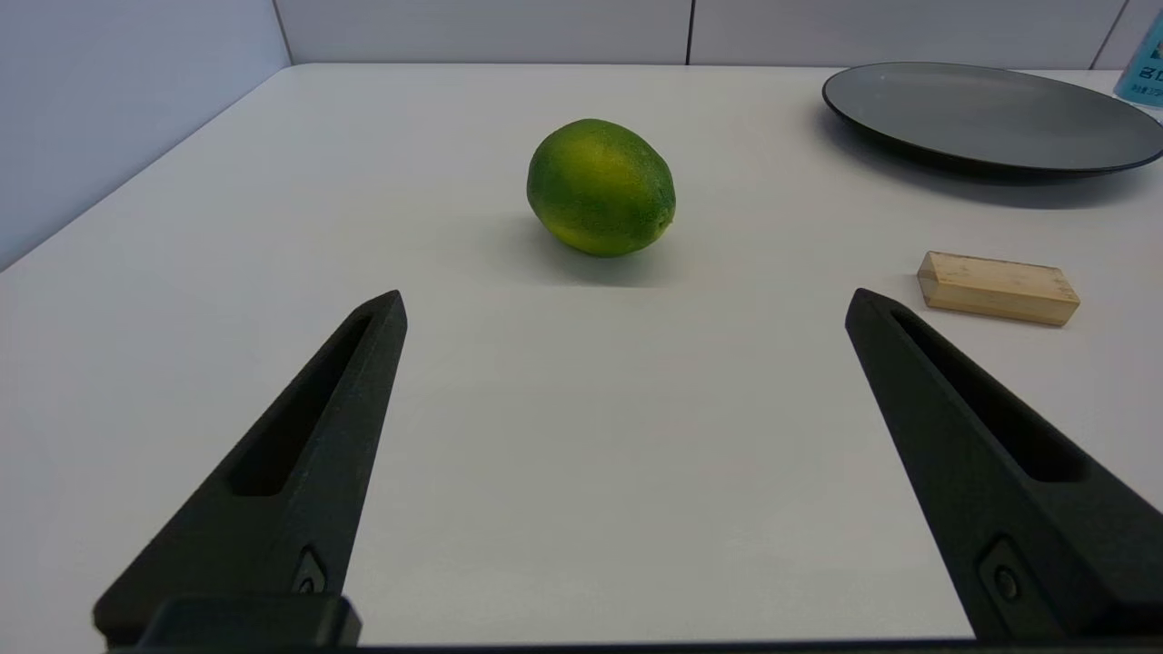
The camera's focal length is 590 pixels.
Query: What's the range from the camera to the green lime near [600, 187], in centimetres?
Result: around 28.3 centimetres
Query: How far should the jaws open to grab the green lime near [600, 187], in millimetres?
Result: around 74 millimetres
